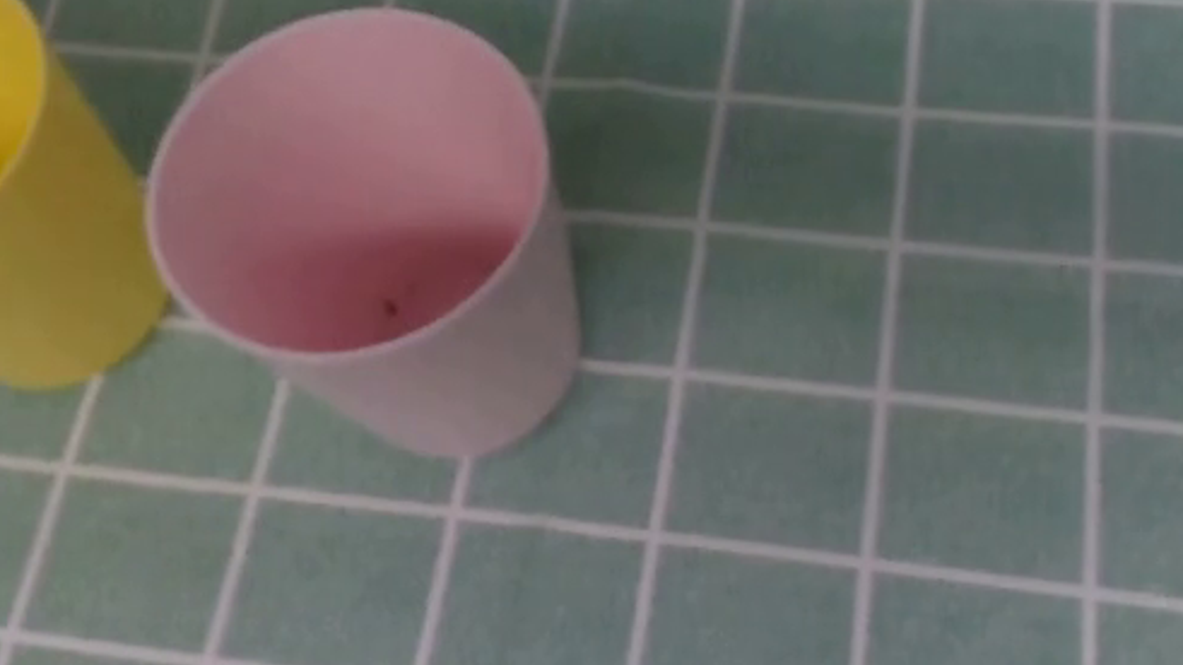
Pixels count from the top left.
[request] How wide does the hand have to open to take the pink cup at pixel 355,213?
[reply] 101 mm or so.
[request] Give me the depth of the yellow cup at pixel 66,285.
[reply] I'd estimate 336 mm.
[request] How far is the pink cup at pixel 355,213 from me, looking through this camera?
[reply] I'd estimate 348 mm.
